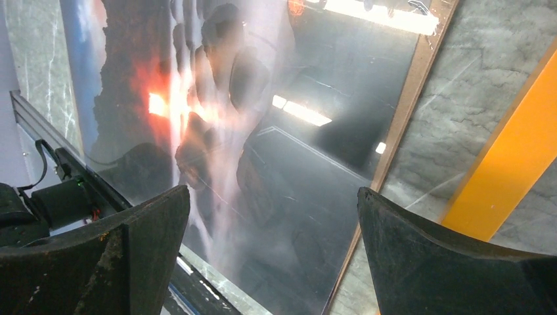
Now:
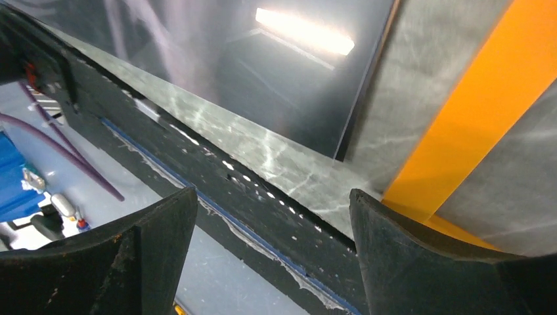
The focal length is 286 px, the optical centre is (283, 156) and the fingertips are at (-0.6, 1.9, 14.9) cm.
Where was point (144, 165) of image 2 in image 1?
[171, 299]
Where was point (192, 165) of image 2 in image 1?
[210, 310]
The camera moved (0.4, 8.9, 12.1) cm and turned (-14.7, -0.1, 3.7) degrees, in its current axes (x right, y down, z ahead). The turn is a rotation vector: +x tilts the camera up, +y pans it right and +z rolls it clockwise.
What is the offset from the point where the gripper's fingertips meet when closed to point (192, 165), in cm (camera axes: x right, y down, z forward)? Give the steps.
In image 1: (210, 310)
Lens distortion: small
Corrected for the turn = (210, 310) rotated by (14.7, 0.1, -3.7) degrees = (224, 229)
Parallax in y = 229 − 165 = 64 px
Pixels from centre = 229 − 156 = 73 px
Depth = (focal length × move down − pixels from centre × move ahead) ÷ parallax = (286 × 8.9 − 73 × 12.1) ÷ 64 = (2545.4 − 883.3) ÷ 64 = 1662.1 ÷ 64 = 26.0 cm
Right of the camera = (x − centre x) × depth ÷ focal length = (192 − 283) × 26.0 ÷ 286 = -8.3 cm
Down from the camera = (y − centre y) × depth ÷ focal length = (165 − 156) × 26.0 ÷ 286 = 0.8 cm
Offset = (right, down, depth) − fingertips = (-8.3, 0.8, 26.0) − (-0.6, 1.9, 14.9) = (-7.7, -1.1, 11.1) cm
Between the fingers? no
